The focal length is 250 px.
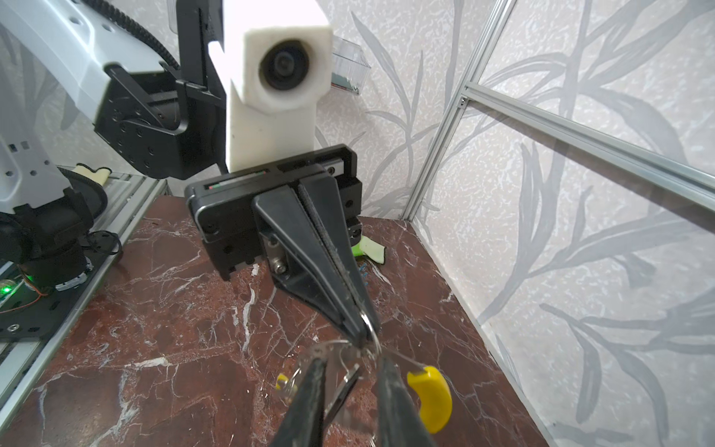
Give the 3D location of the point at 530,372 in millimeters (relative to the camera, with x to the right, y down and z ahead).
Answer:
(350, 265, 482)

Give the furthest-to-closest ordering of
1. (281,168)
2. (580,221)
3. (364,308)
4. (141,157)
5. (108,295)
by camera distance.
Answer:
(580,221)
(108,295)
(141,157)
(281,168)
(364,308)

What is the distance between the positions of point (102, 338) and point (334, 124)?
60.2 cm

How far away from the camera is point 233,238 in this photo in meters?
0.14

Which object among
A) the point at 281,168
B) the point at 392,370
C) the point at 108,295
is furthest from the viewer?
the point at 108,295

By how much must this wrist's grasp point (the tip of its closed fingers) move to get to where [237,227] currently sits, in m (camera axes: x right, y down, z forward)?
(-0.057, -0.049, 0.037)

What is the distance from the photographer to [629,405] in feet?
1.17

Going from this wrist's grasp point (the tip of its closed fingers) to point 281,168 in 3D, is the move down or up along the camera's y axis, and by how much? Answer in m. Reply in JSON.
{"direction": "up", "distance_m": 0.082}

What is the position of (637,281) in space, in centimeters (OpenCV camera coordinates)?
(41.6, 7.5, 36.1)

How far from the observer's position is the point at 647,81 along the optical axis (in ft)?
1.20

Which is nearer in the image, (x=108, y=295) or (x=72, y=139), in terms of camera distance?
(x=108, y=295)

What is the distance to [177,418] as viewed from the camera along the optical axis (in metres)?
0.31

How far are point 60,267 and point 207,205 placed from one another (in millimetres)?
427

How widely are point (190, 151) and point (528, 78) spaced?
647 millimetres

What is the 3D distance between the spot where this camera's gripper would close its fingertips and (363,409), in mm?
347

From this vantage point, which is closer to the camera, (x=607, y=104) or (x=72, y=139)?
(x=607, y=104)

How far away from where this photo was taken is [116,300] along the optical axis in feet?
1.30

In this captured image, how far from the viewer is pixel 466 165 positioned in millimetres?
674

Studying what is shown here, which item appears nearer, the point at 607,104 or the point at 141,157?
the point at 141,157

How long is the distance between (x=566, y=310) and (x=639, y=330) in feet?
0.29

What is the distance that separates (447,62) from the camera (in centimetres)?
64.3

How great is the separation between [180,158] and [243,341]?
0.31 m

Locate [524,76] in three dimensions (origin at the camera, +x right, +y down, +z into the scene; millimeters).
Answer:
(376, -297, 535)

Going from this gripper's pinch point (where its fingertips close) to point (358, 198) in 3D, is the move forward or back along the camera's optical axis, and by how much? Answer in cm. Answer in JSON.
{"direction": "forward", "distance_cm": 8.5}

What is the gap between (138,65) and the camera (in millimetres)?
201

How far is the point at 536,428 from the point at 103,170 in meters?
1.01

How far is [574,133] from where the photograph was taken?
0.42 metres
